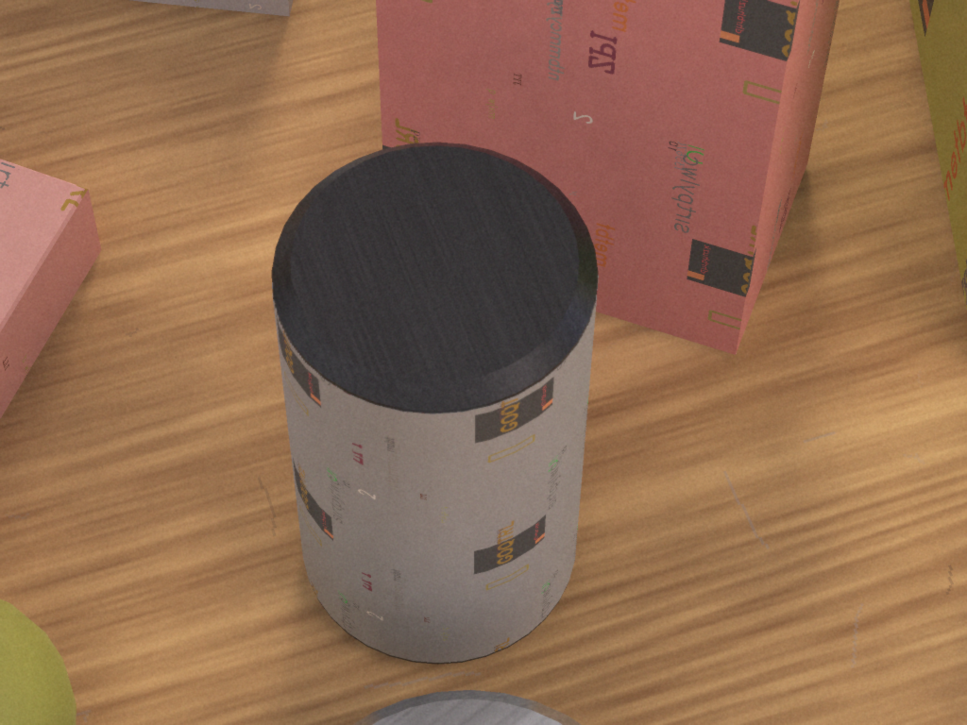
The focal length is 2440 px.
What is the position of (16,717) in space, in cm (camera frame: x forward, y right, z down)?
(51.7, -9.9, 7.5)

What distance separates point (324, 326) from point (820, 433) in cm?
17.6

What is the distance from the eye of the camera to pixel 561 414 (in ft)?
1.644

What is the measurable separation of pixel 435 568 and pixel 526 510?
25 millimetres

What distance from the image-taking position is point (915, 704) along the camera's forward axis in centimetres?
57.2

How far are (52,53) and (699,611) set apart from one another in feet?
0.793

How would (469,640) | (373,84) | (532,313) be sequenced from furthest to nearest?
(373,84)
(469,640)
(532,313)

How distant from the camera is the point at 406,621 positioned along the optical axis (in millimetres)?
555

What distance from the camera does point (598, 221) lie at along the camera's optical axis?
59.7cm

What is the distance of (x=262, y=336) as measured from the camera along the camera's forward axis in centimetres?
62.5

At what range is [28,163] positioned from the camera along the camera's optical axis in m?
0.655

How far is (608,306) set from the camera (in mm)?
625

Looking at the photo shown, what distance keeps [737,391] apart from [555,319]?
14.5cm

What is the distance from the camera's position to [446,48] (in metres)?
0.563

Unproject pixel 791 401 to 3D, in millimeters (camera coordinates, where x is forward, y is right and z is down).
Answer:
(616, 78, 10)

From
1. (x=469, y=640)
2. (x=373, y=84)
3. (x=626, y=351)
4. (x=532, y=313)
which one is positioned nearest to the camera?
(x=532, y=313)

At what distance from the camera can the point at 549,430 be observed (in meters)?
0.501

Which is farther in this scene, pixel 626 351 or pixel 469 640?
pixel 626 351

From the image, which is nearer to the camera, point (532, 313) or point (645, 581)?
point (532, 313)

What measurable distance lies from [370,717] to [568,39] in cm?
15.6

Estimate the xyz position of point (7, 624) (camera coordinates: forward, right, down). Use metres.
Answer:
(0.528, -0.103, 0.057)

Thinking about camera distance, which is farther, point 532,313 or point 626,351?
point 626,351

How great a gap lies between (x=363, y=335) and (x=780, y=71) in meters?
0.115
